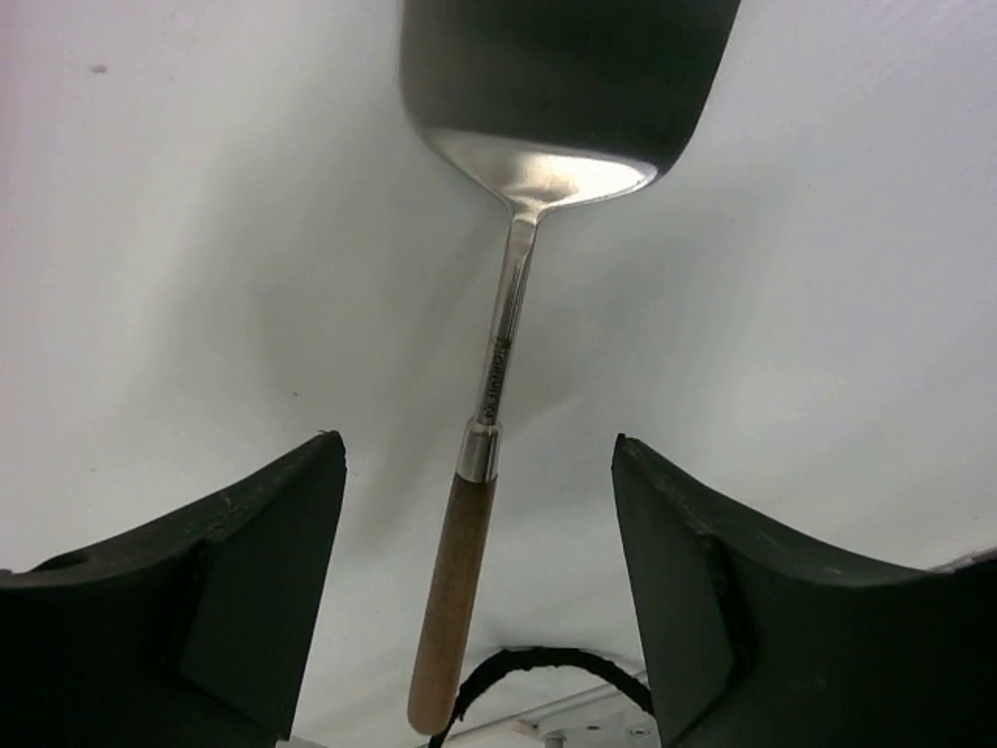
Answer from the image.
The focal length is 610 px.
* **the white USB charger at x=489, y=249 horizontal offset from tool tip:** not in this picture
